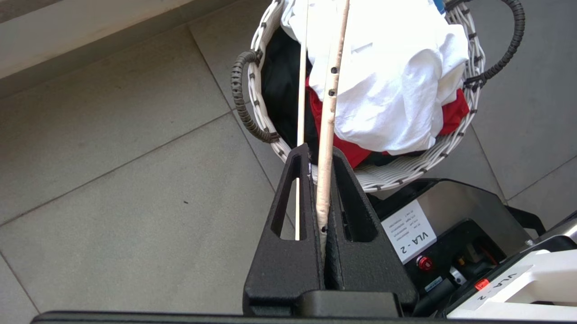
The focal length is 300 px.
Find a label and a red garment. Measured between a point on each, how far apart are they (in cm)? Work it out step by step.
Label: at (407, 227), depth ≈ 54.6 cm
Red garment: at (455, 109), depth ≈ 44.2 cm
Gap across the image ≈ 20.3 cm
Depth gap = 54.6 − 44.2 = 10.4 cm
Straight-line distance = √(gap across the image² + depth gap²) = √(20.3² + 10.4²) = 22.8 cm
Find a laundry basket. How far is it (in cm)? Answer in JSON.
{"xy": [379, 178], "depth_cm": 47.8}
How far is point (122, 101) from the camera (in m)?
0.675
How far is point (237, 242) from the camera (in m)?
0.734
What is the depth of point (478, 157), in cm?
85.1
